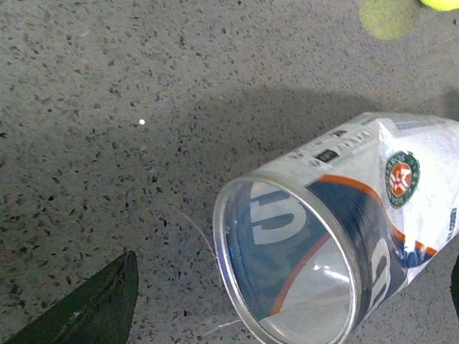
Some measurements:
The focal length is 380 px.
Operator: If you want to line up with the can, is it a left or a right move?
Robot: Right
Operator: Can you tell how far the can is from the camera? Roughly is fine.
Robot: Approximately 5 inches
